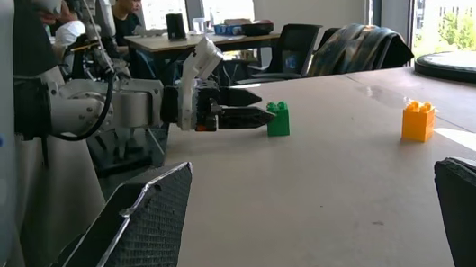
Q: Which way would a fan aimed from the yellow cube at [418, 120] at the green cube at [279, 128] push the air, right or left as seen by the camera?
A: Left.
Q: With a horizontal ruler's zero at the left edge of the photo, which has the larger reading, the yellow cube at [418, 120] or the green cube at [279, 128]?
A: The yellow cube.
